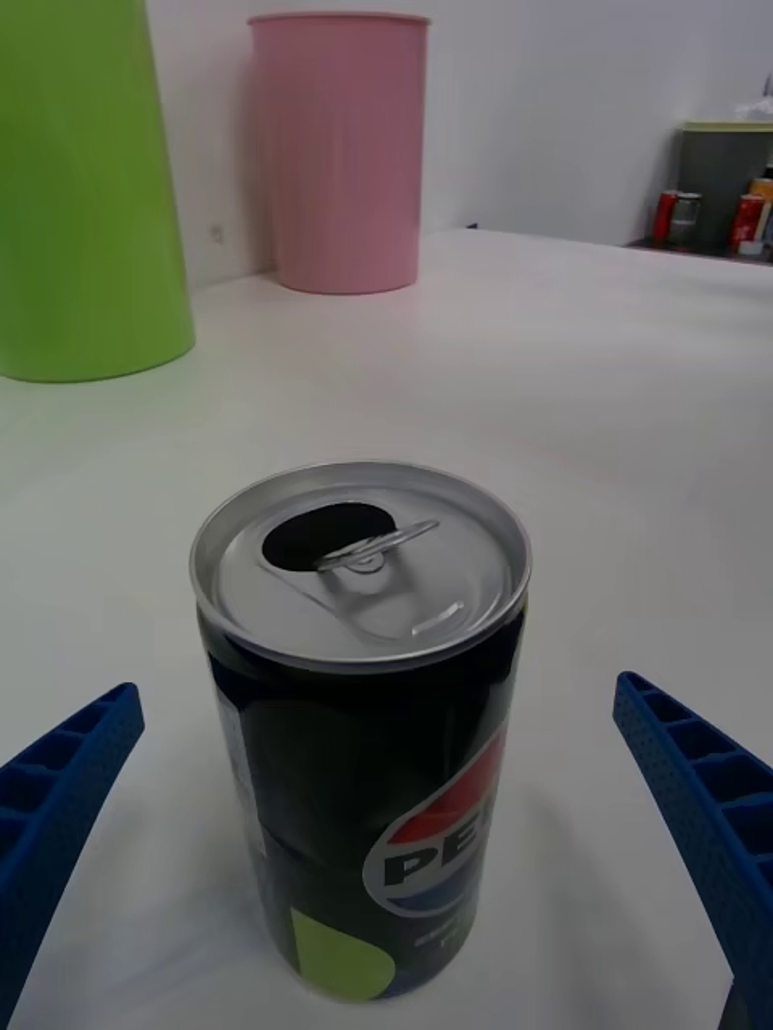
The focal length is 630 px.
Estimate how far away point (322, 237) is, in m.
0.599
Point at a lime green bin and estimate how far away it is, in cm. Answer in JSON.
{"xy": [89, 242], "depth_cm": 39.3}
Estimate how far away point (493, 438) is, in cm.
35.9
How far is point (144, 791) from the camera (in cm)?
17.6
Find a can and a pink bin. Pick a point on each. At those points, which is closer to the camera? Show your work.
Can: at (363, 663), depth ≈ 8.1 cm
Pink bin: at (342, 123), depth ≈ 54.3 cm
Compare the depths: 8.1 < 54.3
Answer: can
